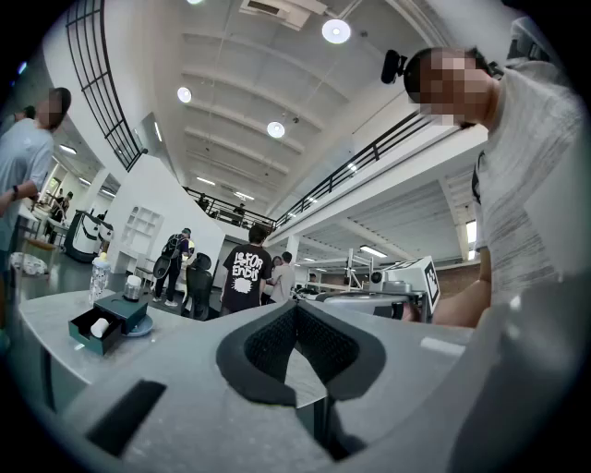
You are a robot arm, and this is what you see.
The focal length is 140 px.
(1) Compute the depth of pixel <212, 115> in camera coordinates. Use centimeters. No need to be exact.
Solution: Looks like 378 cm.
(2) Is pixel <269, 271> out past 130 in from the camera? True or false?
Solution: false
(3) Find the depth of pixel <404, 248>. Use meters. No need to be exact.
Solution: It's about 4.03 m away.
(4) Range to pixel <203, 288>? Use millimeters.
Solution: It's 1391 mm away.
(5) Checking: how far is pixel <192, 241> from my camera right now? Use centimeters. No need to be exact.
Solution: Maybe 325 cm.
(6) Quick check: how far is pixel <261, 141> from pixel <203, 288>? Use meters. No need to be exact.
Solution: They're about 5.64 m apart.
